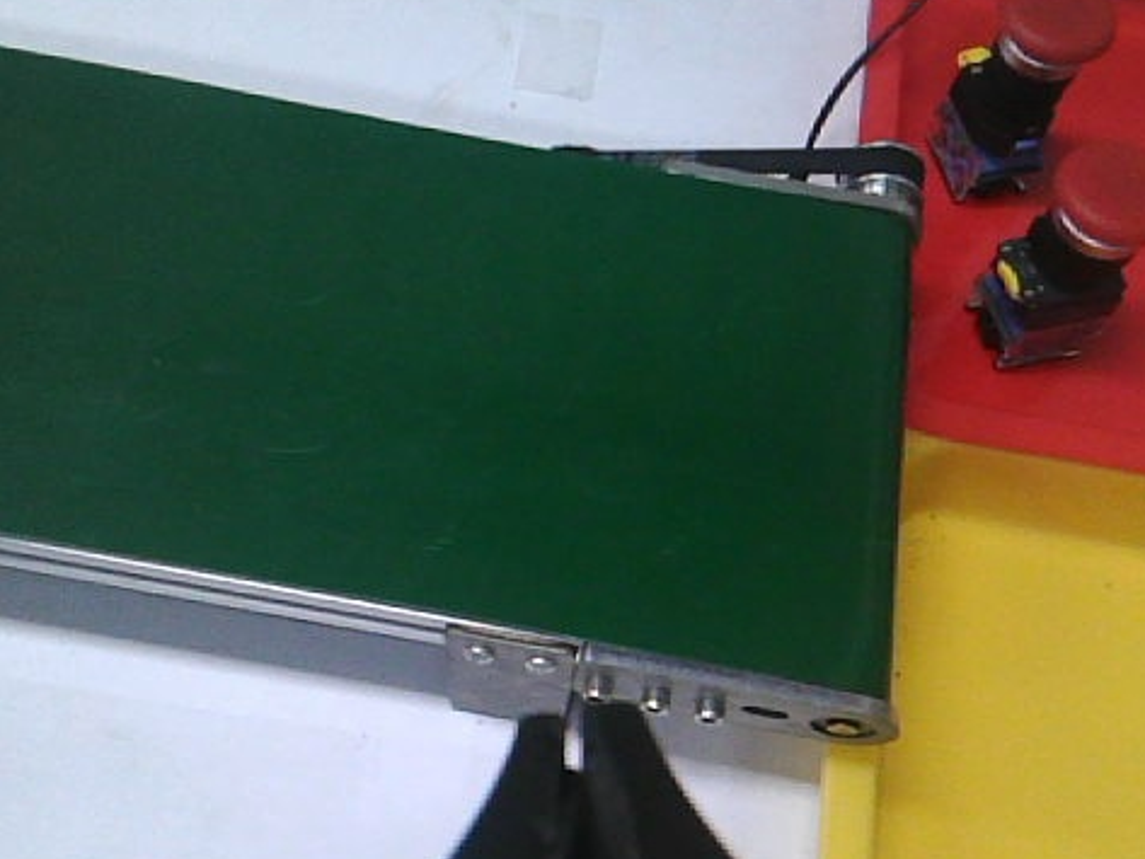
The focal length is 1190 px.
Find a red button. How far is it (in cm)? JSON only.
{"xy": [1054, 15], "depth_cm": 38.8}
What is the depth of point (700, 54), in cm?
47.1
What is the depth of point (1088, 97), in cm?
47.7
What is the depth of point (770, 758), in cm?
35.4
